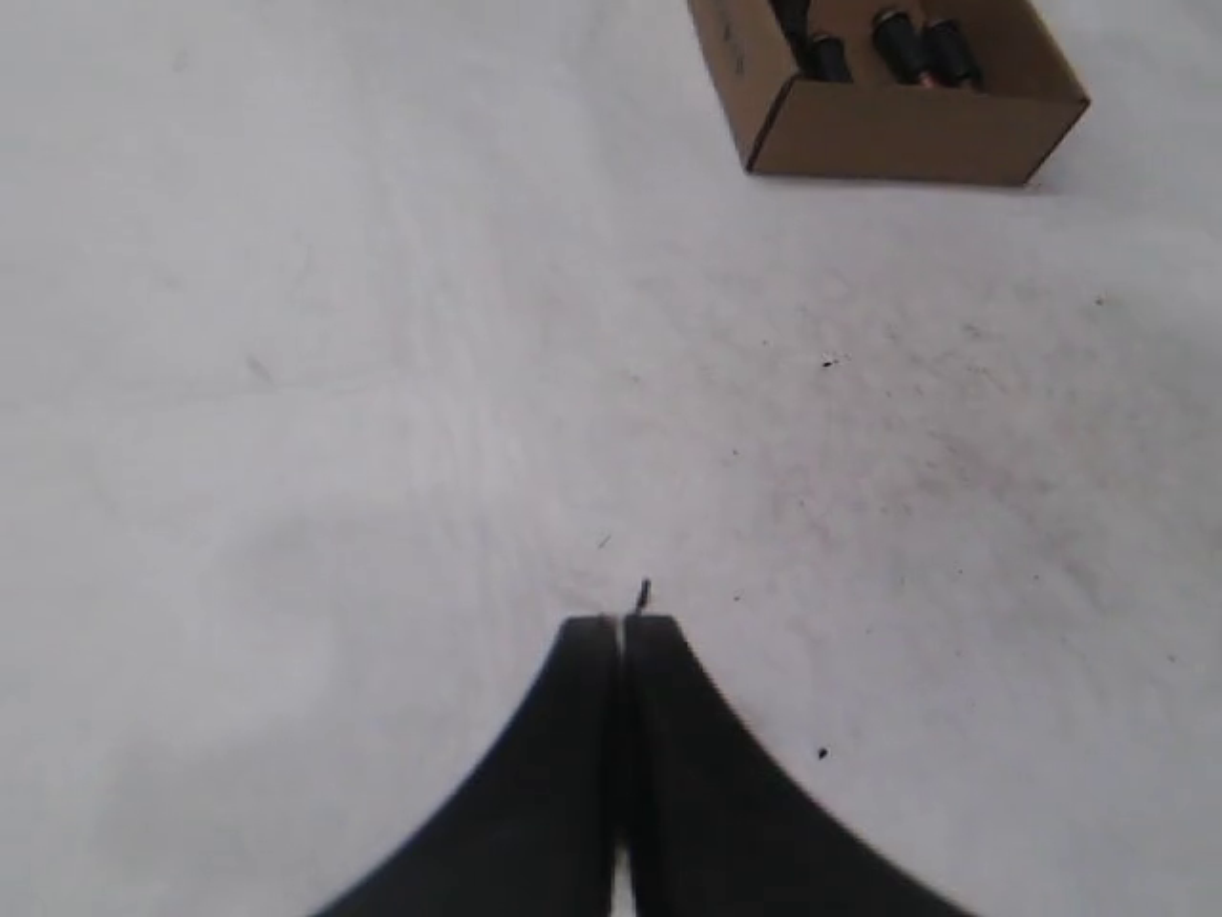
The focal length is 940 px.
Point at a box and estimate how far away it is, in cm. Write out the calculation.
Position in the image: (900, 125)
Edge pixels: (716, 93), (1085, 93)
Size in pixels = 1085 - 716 = 369 px
True size ~ 16.2 cm
Depth = focal length * true size / size in pixels = 940 * 16.2 / 369 = 41.3 cm
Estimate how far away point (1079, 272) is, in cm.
41.9
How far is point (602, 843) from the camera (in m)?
0.07
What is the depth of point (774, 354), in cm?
34.9
